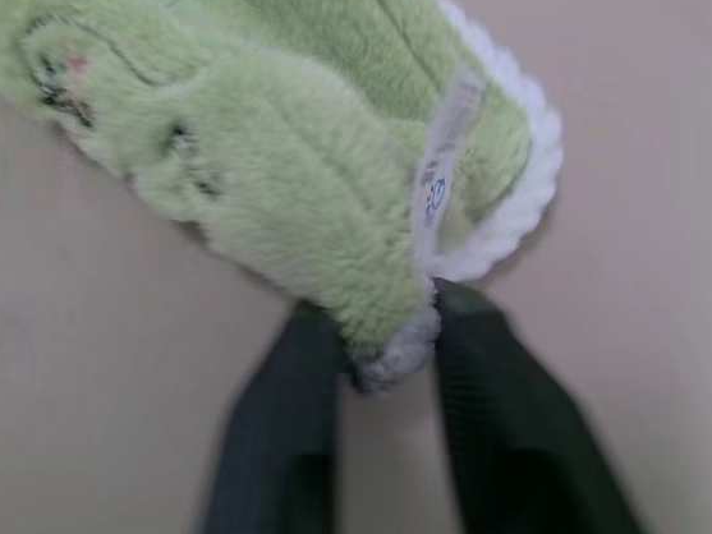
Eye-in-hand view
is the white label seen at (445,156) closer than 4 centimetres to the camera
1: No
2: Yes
1

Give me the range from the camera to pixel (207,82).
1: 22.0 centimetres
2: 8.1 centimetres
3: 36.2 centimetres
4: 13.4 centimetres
2

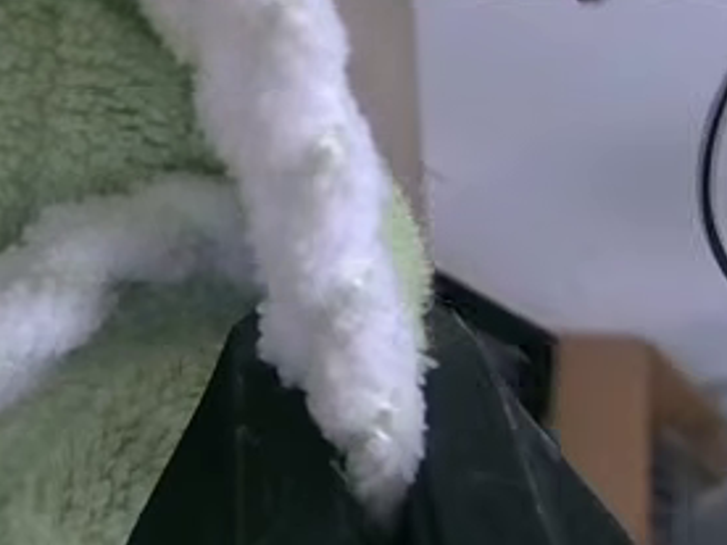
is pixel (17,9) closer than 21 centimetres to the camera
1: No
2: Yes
2

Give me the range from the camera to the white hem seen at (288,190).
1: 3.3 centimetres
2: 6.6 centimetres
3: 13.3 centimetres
2

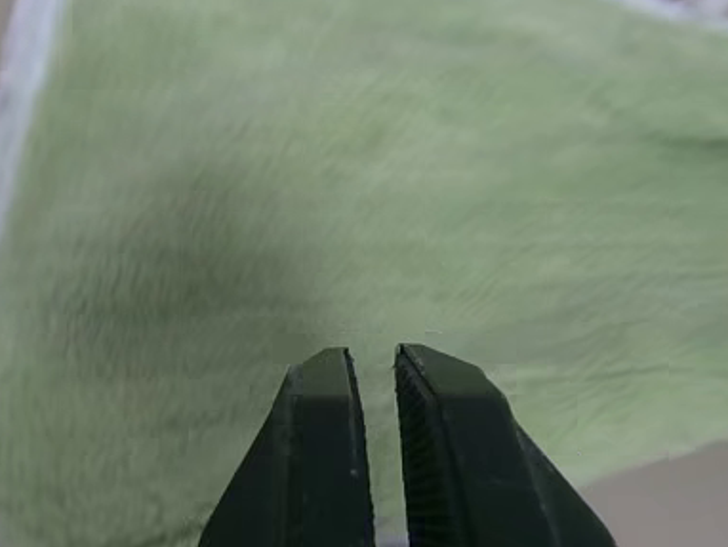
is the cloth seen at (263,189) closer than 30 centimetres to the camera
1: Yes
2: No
1

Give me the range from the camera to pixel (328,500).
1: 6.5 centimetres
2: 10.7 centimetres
1

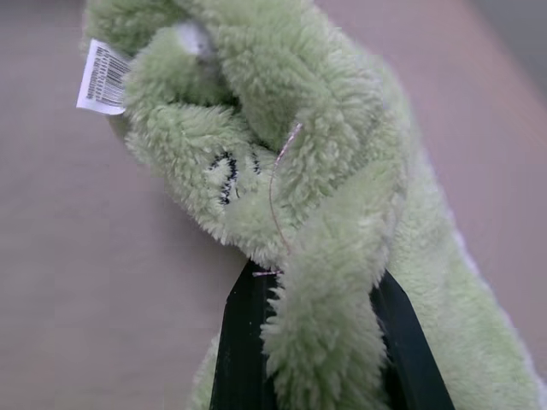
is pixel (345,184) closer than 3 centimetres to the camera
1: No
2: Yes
1

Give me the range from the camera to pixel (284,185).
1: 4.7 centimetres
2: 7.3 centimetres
2

